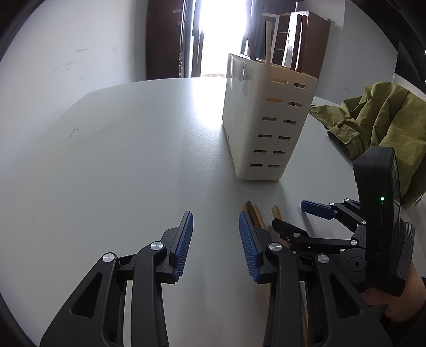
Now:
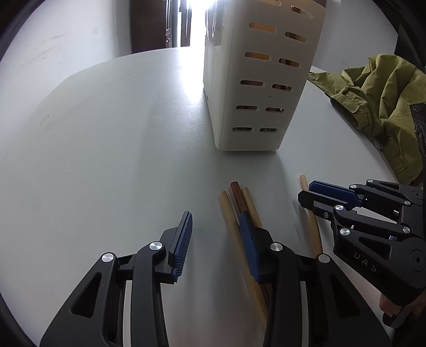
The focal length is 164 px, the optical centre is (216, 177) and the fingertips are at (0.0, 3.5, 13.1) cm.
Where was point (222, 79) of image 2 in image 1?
[246, 132]
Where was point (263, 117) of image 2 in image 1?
[270, 157]
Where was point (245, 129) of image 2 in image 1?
[258, 165]
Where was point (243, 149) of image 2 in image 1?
[255, 179]
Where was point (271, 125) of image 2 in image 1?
[276, 162]
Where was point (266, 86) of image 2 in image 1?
[273, 137]
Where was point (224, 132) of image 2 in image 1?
[244, 166]
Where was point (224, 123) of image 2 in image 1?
[244, 161]
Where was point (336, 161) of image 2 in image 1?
[326, 187]
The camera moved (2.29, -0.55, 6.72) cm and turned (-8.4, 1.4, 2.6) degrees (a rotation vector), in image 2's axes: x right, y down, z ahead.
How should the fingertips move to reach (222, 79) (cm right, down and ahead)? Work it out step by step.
Match in image 1: (246, 132)
Lens distortion: too large to triangulate
Depth by eye ≈ 11.2 cm
Right of the camera ≈ 0.5 cm
Down from the camera ≈ -7.6 cm
Offset = (right, down, depth) − fingertips = (0.5, -7.6, 11.2) − (0.0, 3.5, 13.1) = (0.5, -11.1, -1.9) cm
Would the fingertips close on that exact spot? no
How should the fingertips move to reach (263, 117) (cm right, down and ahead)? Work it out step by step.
Match in image 1: (270, 157)
Lens distortion: too large to triangulate
Depth by eye ≈ 13.7 cm
Right of the camera ≈ 4.3 cm
Down from the camera ≈ -5.3 cm
Offset = (right, down, depth) − fingertips = (4.3, -5.3, 13.7) − (0.0, 3.5, 13.1) = (4.3, -8.8, 0.6) cm
Would the fingertips close on that exact spot? no
